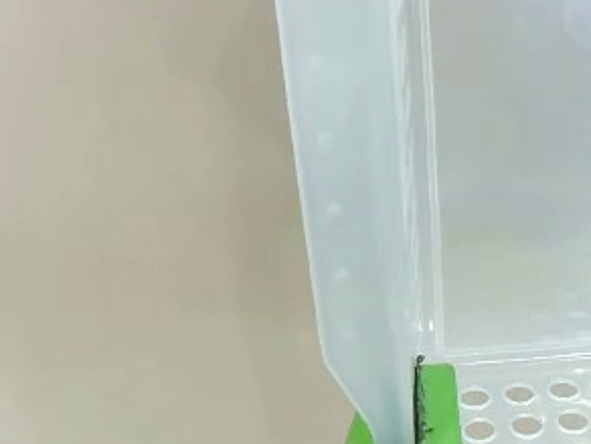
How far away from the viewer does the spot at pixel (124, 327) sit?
25.7 cm
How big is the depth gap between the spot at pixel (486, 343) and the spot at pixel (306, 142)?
11.9 cm
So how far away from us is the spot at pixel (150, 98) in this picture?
21.4 cm
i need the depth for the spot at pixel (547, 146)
18.4 cm
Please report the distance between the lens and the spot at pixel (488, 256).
19.8 cm
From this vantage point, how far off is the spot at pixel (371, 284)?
10.1 cm
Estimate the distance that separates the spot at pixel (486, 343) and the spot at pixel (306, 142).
13.9 cm
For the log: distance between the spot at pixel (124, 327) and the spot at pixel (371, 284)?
17.4 cm
